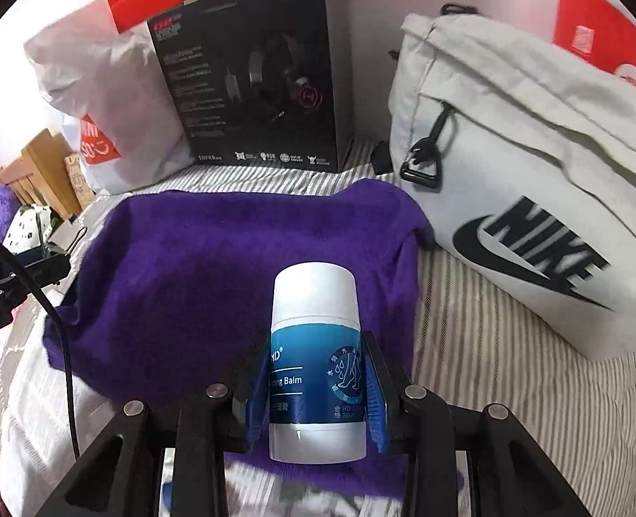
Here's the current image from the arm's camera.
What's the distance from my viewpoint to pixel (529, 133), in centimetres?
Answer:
13.1 centimetres
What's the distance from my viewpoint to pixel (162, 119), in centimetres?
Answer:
29.7 centimetres
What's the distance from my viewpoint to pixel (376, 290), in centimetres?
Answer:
21.4 centimetres
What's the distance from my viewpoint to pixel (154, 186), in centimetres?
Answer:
36.0 centimetres
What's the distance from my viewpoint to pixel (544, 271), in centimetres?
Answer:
15.1 centimetres
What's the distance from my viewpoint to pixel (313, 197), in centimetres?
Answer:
24.3 centimetres
